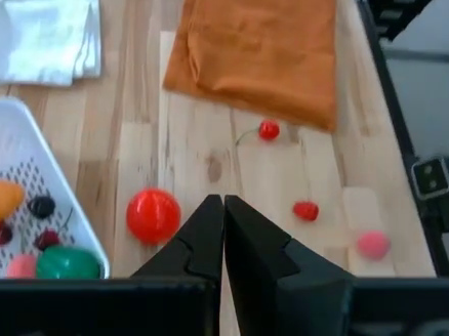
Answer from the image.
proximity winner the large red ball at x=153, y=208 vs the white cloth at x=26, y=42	large red ball
